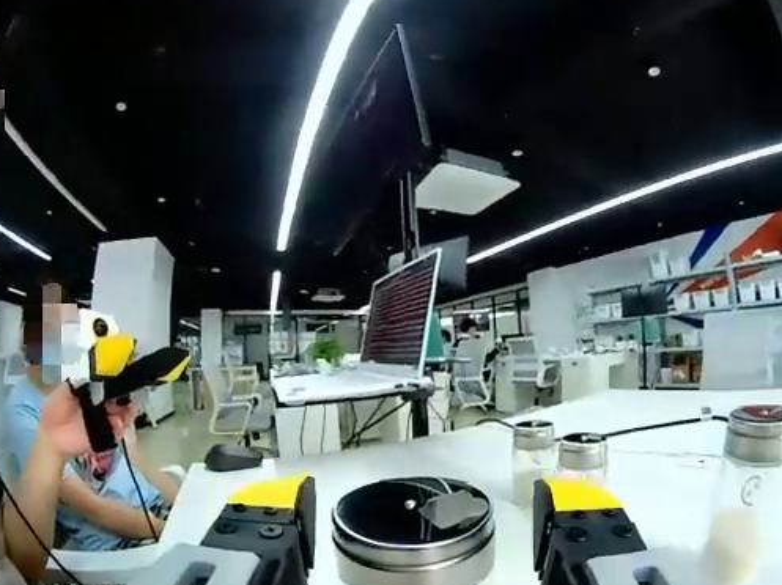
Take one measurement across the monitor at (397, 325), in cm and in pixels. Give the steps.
Physical span ≈ 23.3 cm
Endpoints: (391, 367), (408, 263)
Apparent span = √((408 - 391)² + (367 - 263)²) = 105 px
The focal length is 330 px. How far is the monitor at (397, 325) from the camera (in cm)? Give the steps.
Depth = focal length × physical span / apparent span = 330 × 23.3 / 105 = 73.2 cm
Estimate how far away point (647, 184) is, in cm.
283.3
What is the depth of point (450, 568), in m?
0.077
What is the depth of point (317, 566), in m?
0.211
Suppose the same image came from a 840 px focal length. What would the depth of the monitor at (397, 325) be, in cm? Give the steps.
Depth = focal length × physical span / apparent span = 840 × 23.3 / 105 = 186.4 cm
